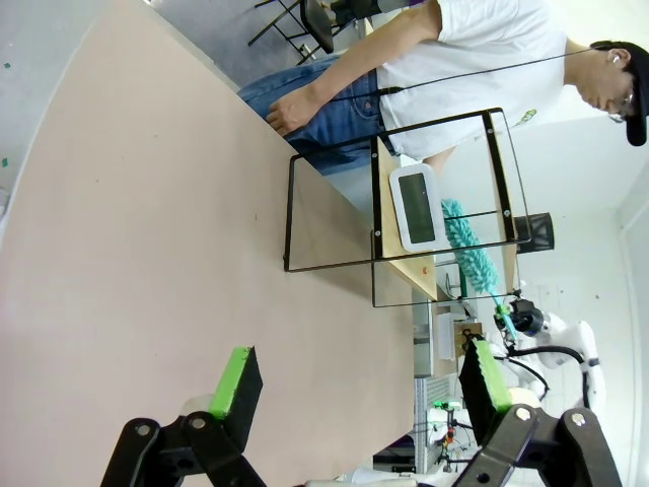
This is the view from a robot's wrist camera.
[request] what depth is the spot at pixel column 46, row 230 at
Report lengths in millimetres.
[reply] 242
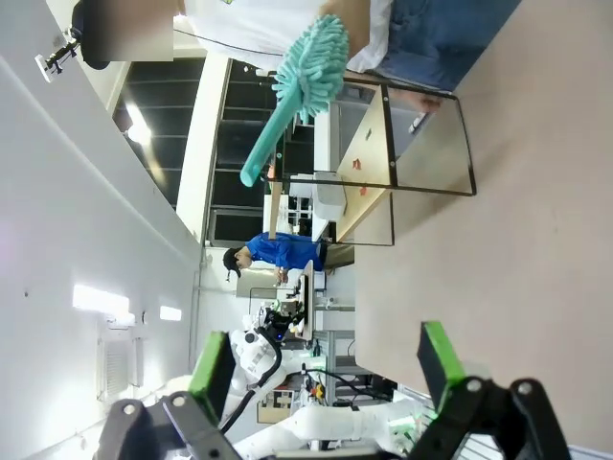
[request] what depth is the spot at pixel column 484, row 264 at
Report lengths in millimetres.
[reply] 508
